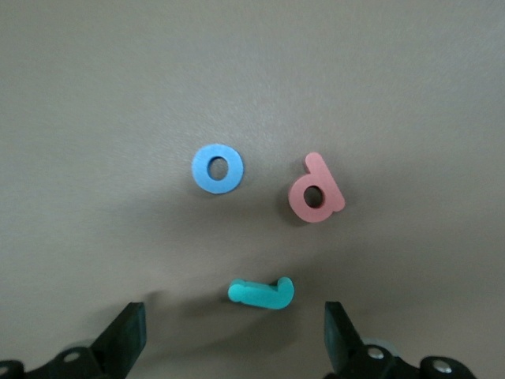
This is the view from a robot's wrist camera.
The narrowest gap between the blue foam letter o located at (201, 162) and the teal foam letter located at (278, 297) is 0.04 metres.
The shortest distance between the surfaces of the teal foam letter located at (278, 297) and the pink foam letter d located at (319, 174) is 0.03 metres.
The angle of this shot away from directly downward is 4 degrees.
